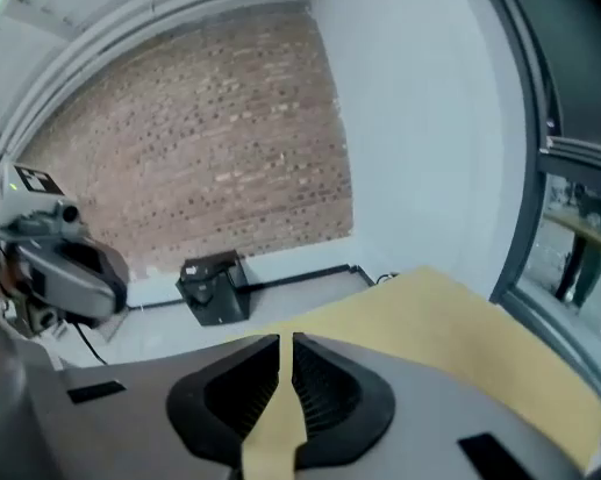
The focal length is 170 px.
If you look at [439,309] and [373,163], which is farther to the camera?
[373,163]

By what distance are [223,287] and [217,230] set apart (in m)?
0.516

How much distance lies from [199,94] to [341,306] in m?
1.572

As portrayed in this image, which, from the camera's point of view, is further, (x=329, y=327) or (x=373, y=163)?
(x=373, y=163)

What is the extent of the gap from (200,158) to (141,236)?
900 millimetres

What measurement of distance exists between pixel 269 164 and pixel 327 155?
45.3 centimetres

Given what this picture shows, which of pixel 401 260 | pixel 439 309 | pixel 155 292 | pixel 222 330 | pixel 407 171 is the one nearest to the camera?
pixel 439 309

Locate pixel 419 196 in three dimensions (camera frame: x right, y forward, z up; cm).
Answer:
(55.2, 73.5, 20.1)

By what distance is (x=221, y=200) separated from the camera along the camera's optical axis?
126.6 centimetres

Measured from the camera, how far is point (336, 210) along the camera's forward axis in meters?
1.472

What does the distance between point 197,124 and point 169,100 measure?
1.062ft

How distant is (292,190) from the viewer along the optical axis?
4.412ft

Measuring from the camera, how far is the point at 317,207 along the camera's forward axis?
1.433 m

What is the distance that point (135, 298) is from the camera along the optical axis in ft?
4.485

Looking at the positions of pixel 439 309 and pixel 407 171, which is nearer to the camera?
pixel 439 309

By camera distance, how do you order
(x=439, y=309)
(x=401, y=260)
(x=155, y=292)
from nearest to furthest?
(x=439, y=309) → (x=401, y=260) → (x=155, y=292)

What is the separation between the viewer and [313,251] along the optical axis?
5.070 ft

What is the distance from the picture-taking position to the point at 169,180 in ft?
3.677

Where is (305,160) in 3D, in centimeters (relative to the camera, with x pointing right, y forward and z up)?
(4.1, 128.1, 60.3)

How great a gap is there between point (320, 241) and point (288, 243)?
0.279 metres

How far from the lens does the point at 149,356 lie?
0.952 m

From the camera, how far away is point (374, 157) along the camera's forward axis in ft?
3.257

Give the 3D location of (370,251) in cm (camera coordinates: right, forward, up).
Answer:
(54.9, 134.1, -8.9)
